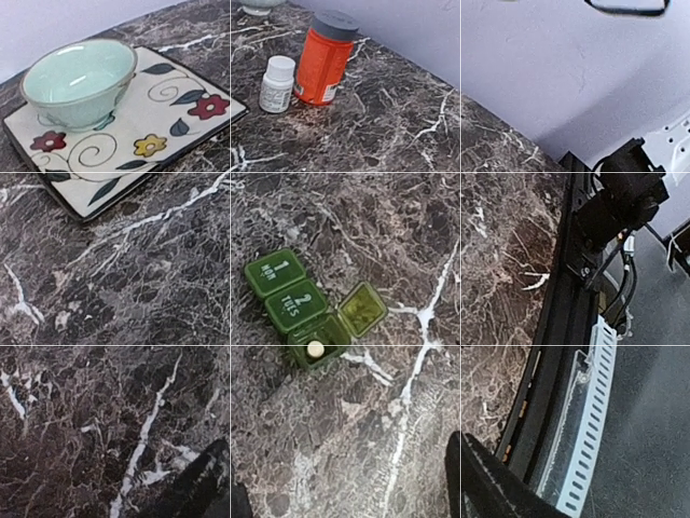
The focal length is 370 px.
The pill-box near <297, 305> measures 0.026 m across.
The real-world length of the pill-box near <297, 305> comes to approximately 0.041 m.
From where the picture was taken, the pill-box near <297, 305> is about 0.253 m away.
